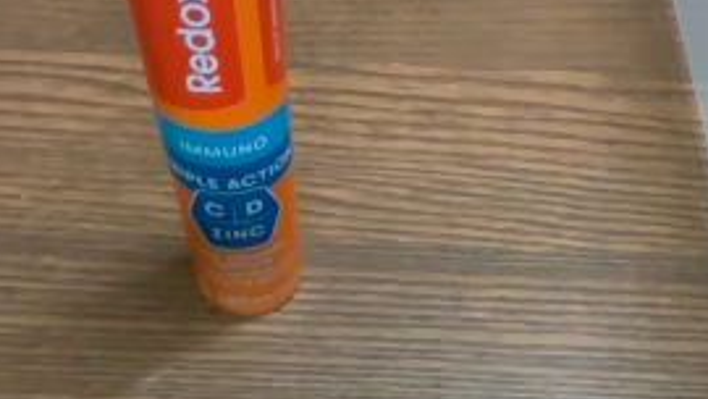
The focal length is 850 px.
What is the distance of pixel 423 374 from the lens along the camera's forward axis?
0.212 m

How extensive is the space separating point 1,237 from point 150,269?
1.64 inches

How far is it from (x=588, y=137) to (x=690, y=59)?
0.171ft

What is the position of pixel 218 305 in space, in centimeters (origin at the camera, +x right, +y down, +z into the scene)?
(-3.4, 2.8, 22.1)

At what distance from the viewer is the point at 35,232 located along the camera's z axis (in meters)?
0.239

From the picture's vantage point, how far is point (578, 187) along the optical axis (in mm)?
251

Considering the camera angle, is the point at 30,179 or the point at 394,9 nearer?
the point at 30,179

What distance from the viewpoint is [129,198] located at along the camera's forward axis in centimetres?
24.7

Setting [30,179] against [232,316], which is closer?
[232,316]

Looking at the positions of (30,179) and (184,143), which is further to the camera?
(30,179)

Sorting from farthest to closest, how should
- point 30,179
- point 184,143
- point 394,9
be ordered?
1. point 394,9
2. point 30,179
3. point 184,143

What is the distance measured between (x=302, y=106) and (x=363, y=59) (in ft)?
0.094

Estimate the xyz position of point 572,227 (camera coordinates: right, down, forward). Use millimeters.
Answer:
(63, 8, 241)

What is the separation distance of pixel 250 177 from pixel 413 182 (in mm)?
80

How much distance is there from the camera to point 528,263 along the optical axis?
23.3 centimetres

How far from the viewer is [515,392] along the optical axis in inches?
8.21

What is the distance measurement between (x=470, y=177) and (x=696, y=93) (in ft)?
0.283

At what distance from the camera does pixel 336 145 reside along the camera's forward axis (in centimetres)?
26.0

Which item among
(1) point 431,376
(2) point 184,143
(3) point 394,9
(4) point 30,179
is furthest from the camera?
(3) point 394,9

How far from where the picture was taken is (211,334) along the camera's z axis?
21.9 centimetres

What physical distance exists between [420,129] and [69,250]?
0.349 feet

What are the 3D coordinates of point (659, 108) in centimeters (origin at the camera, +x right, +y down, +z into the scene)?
(9.9, -2.9, 27.2)

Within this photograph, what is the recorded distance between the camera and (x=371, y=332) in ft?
0.721
